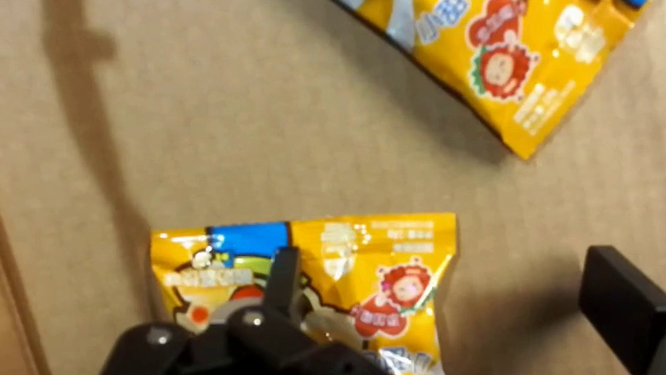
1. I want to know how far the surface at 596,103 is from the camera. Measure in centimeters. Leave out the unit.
15.5
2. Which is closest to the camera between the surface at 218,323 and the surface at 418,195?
surface at 218,323
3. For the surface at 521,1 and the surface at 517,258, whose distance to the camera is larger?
surface at 517,258
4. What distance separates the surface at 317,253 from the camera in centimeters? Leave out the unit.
15.4
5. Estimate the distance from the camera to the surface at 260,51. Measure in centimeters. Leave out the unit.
15.3
